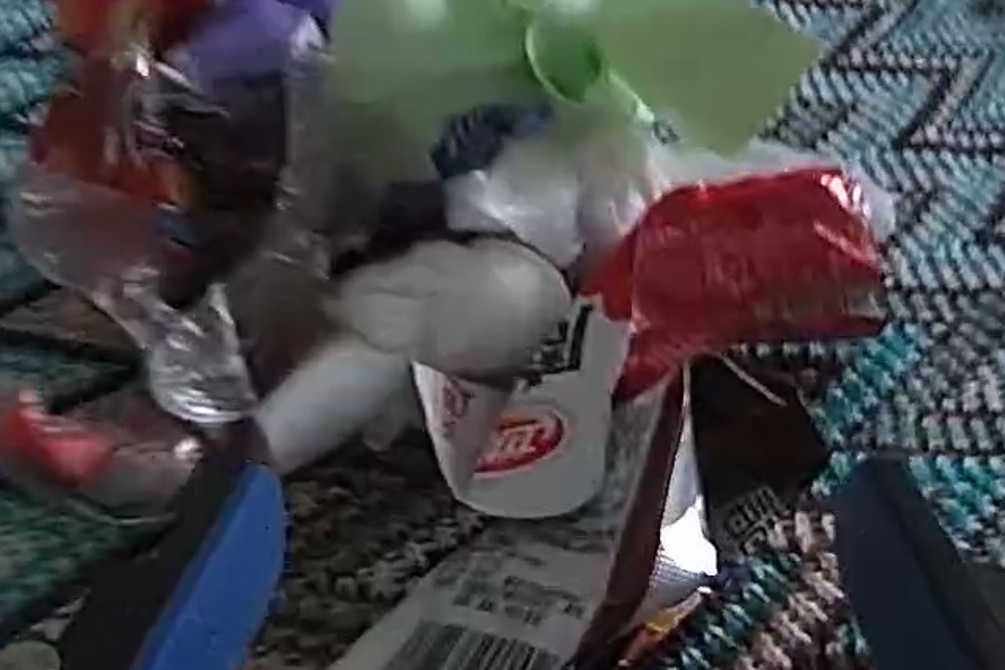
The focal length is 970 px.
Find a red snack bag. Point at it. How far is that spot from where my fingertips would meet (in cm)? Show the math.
Where the fingertips would meet: at (556, 465), depth ≈ 13.1 cm
Red snack bag: at (761, 256), depth ≈ 19.9 cm
Ahead = object depth − fingertip depth = 19.9 − 13.1 = 6.8 cm
Right of the fingertips ≈ 4.2 cm
Down from the fingertips ≈ -2.6 cm
Total distance = √(ahead² + right² + down²) = √(6.8² + 4.2² + (-2.6)²) = 8.4 cm
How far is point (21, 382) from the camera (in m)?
0.187
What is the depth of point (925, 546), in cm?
9.0
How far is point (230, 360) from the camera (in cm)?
16.6
